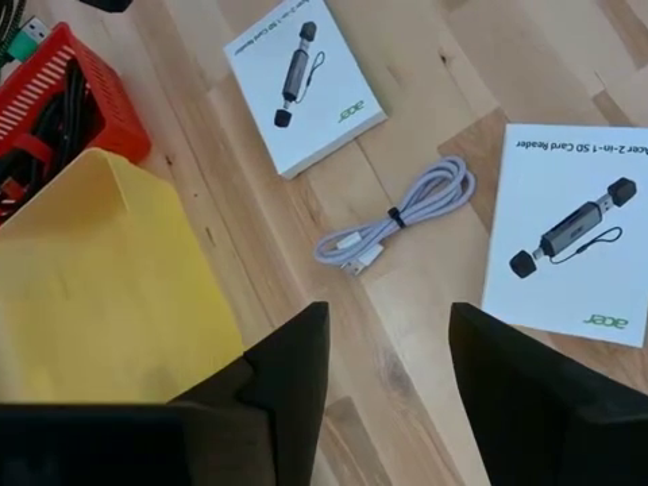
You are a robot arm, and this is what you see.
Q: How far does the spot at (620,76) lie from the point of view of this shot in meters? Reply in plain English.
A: Its depth is about 0.241 meters.
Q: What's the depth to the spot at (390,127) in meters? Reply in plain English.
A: It's about 0.297 meters away.
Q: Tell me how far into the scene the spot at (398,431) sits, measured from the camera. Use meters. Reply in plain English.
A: It's roughly 0.278 meters from the lens.
